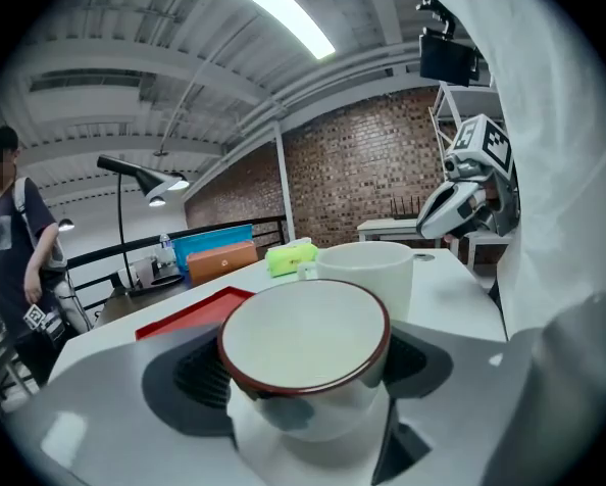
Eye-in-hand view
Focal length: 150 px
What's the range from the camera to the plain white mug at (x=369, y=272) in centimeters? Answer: 10 cm
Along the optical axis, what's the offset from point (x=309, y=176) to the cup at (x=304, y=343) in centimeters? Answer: -220 cm
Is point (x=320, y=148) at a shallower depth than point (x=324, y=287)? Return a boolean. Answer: false
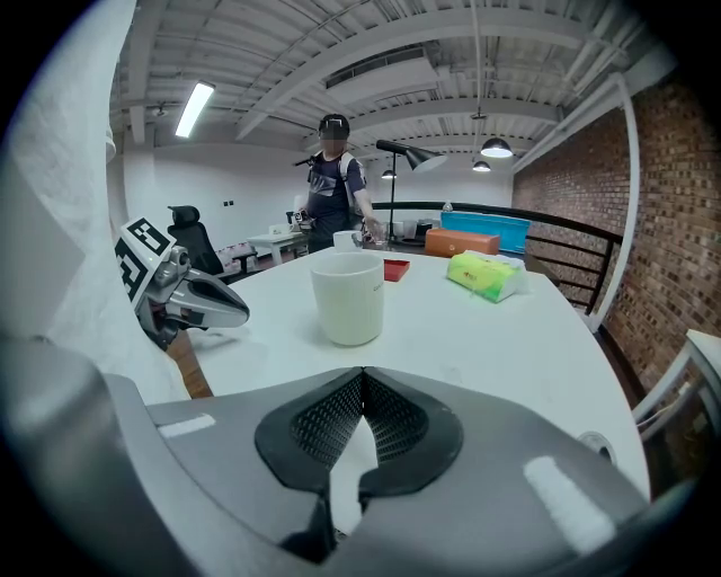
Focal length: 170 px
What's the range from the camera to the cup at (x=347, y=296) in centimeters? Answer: 17 cm
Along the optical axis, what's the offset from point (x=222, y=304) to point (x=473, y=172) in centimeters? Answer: 406 cm
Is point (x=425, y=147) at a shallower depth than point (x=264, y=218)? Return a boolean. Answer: false
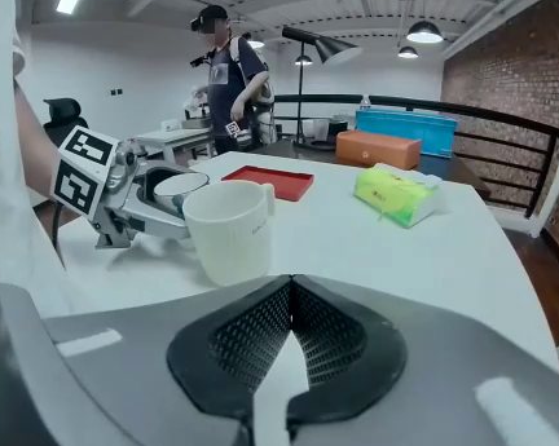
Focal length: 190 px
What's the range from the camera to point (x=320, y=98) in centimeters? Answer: 150 cm
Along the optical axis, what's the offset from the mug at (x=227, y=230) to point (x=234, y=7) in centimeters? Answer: 229 cm
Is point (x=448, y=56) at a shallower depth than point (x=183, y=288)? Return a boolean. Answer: false
